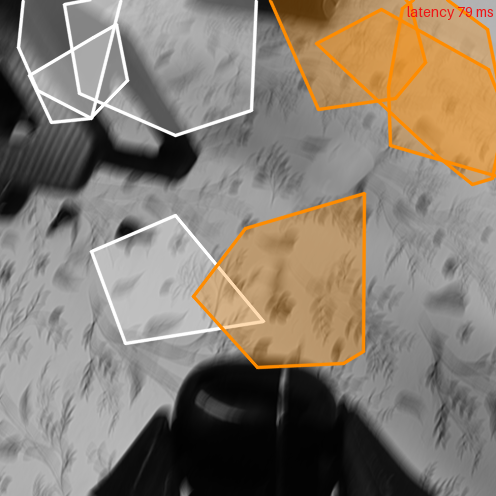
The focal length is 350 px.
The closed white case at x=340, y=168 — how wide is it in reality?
3.7 cm
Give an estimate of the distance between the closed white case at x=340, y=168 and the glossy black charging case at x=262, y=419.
21.3 cm
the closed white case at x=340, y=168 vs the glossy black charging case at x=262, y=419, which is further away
the closed white case
